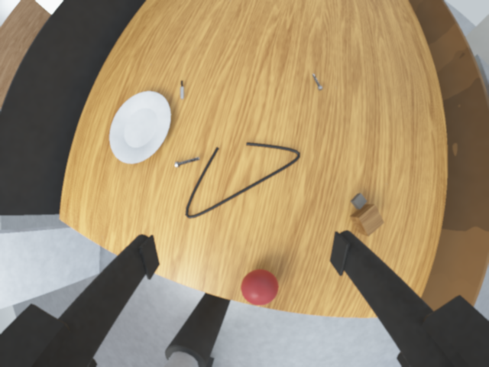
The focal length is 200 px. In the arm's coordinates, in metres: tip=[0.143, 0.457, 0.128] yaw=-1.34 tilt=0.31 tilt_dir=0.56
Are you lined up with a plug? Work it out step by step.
Plug: at (182, 91)
Spot straight below the gripper: (257, 217)
Error right in the image ~ -0.132 m
Error up in the image ~ 0.227 m
Image right, in the arm's axes = (cos(yaw), sin(yaw)) = (cos(-1.34), sin(-1.34)) = (0.229, -0.973)
Image up, in the arm's axes = (-sin(yaw), cos(yaw)) = (0.973, 0.229)
Move = error right * image right + error up * image up = -0.132 * (0.229, -0.973) + 0.227 * (0.973, 0.229) = (0.191, 0.180) m
Goal = tip + move = (0.143, 0.457) + (0.191, 0.180) = (0.334, 0.637) m
Length of the move = sqrt(0.191**2 + 0.180**2) = 0.262 m
Lined up (within 0.02 m)? 0.262 >= 0.02, so no
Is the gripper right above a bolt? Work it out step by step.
Bolt: at (186, 161)
Spot straight below the gripper: (257, 217)
Error right in the image ~ -0.113 m
Error up in the image ~ 0.091 m
Image right, in the arm's axes = (cos(yaw), sin(yaw)) = (cos(-1.34), sin(-1.34)) = (0.229, -0.973)
Image up, in the arm's axes = (-sin(yaw), cos(yaw)) = (0.973, 0.229)
Move = error right * image right + error up * image up = -0.113 * (0.229, -0.973) + 0.091 * (0.973, 0.229) = (0.063, 0.131) m
Goal = tip + move = (0.143, 0.457) + (0.063, 0.131) = (0.206, 0.588) m
Length of the move = sqrt(0.063**2 + 0.131**2) = 0.145 m
Lined up (within 0.02 m)? 0.145 >= 0.02, so no
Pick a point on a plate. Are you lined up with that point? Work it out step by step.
Plate: at (140, 127)
Spot straight below the gripper: (257, 217)
Error right in the image ~ -0.219 m
Error up in the image ~ 0.168 m
Image right, in the arm's axes = (cos(yaw), sin(yaw)) = (cos(-1.34), sin(-1.34)) = (0.229, -0.973)
Image up, in the arm's axes = (-sin(yaw), cos(yaw)) = (0.973, 0.229)
Move = error right * image right + error up * image up = -0.219 * (0.229, -0.973) + 0.168 * (0.973, 0.229) = (0.113, 0.252) m
Goal = tip + move = (0.143, 0.457) + (0.113, 0.252) = (0.256, 0.709) m
Length of the move = sqrt(0.113**2 + 0.252**2) = 0.276 m
Lined up (within 0.02 m)? 0.276 >= 0.02, so no
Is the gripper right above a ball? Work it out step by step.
Ball: at (259, 287)
Spot straight below the gripper: (257, 217)
Error right in the image ~ 0.004 m
Error up in the image ~ -0.093 m
Image right, in the arm's axes = (cos(yaw), sin(yaw)) = (cos(-1.34), sin(-1.34)) = (0.229, -0.973)
Image up, in the arm's axes = (-sin(yaw), cos(yaw)) = (0.973, 0.229)
Move = error right * image right + error up * image up = 0.004 * (0.229, -0.973) + (-0.093) * (0.973, 0.229) = (-0.090, -0.025) m
Goal = tip + move = (0.143, 0.457) + (-0.090, -0.025) = (0.053, 0.432) m
Length of the move = sqrt((-0.090)**2 + (-0.025)**2) = 0.093 m
Lined up (within 0.02 m)? 0.093 >= 0.02, so no
